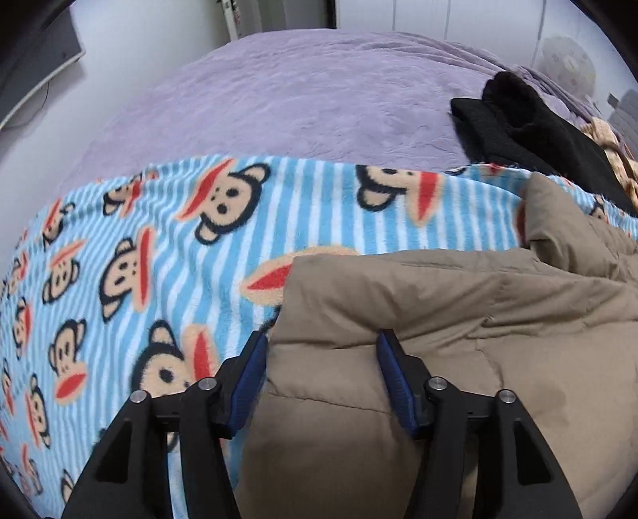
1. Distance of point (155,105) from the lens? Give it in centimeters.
That's 33.3 cm.
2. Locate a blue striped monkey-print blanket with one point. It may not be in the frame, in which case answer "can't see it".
(160,248)
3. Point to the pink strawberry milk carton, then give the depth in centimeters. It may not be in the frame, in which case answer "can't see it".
can't see it
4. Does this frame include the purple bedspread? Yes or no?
Yes
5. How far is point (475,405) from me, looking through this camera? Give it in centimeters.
Depth: 6.5 cm.
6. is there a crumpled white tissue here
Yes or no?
No
